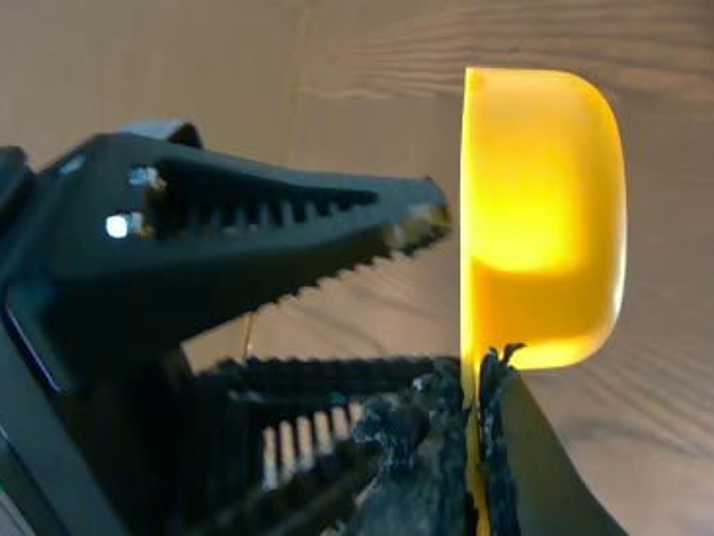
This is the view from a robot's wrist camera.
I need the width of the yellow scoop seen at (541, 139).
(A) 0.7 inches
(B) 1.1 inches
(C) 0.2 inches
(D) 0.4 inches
B
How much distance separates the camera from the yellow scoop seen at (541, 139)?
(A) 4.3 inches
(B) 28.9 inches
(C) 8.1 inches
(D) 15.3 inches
A
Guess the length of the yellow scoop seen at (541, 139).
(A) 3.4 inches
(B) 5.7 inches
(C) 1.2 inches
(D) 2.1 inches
D
